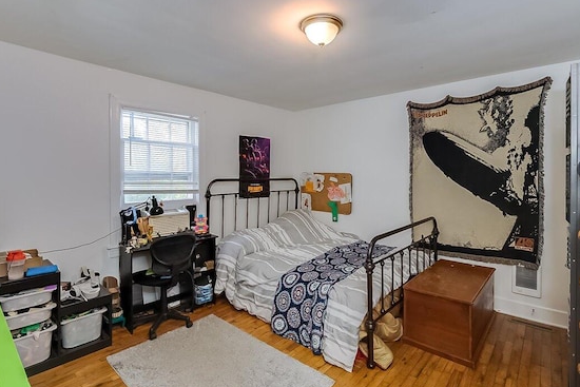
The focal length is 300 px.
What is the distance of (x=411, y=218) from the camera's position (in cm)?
339

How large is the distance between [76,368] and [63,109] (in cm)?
205

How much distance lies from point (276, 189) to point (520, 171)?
2.94 meters

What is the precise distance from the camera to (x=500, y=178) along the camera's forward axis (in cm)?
278

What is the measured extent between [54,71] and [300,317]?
2.90 meters

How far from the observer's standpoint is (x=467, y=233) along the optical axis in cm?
301

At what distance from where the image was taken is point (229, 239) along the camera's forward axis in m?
3.41

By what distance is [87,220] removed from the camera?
2844 mm

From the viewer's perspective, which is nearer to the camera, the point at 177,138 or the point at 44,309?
the point at 44,309

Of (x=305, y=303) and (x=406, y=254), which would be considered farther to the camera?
(x=406, y=254)

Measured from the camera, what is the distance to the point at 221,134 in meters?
3.78

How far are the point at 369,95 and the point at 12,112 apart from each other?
3392 mm

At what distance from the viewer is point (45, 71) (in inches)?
101

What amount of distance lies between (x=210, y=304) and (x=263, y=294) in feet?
2.58

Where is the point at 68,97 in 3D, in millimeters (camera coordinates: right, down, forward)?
(-1895, -827, 2684)

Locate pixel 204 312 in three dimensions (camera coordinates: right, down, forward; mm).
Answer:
(-872, 1223, 3172)

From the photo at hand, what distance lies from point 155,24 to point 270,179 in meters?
2.56

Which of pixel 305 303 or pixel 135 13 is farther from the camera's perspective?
pixel 305 303

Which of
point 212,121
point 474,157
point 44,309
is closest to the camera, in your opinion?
point 44,309

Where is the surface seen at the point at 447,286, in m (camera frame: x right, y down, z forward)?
(1.31, 0.77, 2.41)

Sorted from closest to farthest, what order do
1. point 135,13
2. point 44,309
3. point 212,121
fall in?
point 135,13
point 44,309
point 212,121

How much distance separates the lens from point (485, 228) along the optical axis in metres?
2.90

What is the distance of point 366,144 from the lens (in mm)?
3806
